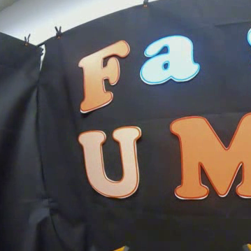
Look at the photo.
How much farther into the scene does pixel column 17, row 150 lie than pixel column 195, row 91? In meters, please. 0.289
So how far away from us is pixel column 117, row 245 in this picture? In meters, please. 0.873
How far back from the lens is pixel column 71, row 49? In meters, please. 1.147
Estimate depth: pixel column 126, row 68. In meters, please. 0.934
